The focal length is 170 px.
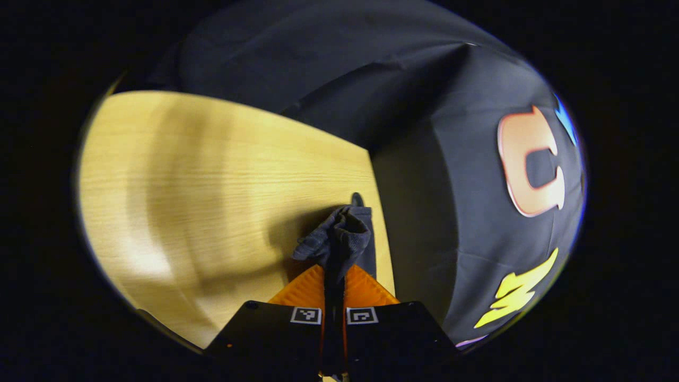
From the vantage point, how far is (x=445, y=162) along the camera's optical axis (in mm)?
302

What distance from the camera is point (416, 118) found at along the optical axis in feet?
1.07

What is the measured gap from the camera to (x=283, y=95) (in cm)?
40.7

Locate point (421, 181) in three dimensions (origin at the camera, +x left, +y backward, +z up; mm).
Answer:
(-188, -347, 33)

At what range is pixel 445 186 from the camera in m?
0.31

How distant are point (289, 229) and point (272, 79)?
0.47 metres

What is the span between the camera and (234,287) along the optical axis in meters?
0.10

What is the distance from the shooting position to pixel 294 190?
0.20m

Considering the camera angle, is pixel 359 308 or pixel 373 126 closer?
pixel 359 308

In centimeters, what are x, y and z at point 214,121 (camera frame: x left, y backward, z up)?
(12.2, -12.1, 8.2)

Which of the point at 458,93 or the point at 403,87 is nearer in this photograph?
the point at 458,93

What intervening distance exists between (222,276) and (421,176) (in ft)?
1.29

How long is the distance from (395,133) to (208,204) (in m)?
0.41

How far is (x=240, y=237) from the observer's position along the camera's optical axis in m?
0.13

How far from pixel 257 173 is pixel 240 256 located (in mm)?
94

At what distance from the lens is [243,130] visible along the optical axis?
150mm

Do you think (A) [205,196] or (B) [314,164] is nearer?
(A) [205,196]
